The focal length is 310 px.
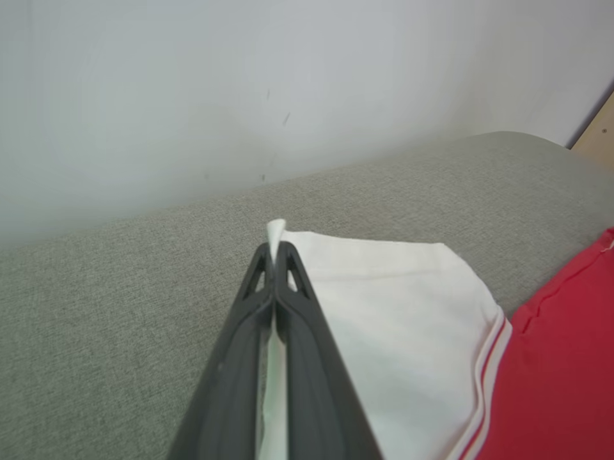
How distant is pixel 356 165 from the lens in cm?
38.2

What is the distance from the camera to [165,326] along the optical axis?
164mm

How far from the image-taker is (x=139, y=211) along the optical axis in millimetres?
370

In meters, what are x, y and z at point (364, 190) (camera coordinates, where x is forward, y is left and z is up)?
(0.329, -0.057, 0.041)

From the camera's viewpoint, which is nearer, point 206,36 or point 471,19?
point 206,36

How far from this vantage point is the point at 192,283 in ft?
0.623

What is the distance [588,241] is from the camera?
0.315 metres

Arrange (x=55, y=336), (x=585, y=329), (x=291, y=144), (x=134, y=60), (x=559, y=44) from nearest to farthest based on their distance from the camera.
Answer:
(x=55, y=336)
(x=585, y=329)
(x=134, y=60)
(x=291, y=144)
(x=559, y=44)

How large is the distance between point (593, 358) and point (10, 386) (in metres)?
0.323

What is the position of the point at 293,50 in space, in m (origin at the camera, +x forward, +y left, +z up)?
(0.372, 0.016, 0.218)

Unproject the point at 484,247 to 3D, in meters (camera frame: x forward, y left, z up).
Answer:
(0.283, -0.149, -0.015)

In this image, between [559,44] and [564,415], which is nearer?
[564,415]

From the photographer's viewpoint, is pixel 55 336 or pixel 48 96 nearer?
pixel 55 336

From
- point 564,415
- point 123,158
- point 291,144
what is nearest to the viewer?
point 564,415

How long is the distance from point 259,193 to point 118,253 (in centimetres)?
13.5

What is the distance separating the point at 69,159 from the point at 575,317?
1.476 feet

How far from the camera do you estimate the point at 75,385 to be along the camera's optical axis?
131 millimetres

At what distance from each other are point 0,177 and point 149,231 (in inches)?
7.31

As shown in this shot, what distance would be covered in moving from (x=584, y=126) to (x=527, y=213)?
130.8cm

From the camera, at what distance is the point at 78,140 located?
0.284m

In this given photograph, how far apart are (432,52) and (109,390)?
60.3cm

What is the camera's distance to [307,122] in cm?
45.2

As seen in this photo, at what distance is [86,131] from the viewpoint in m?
0.283
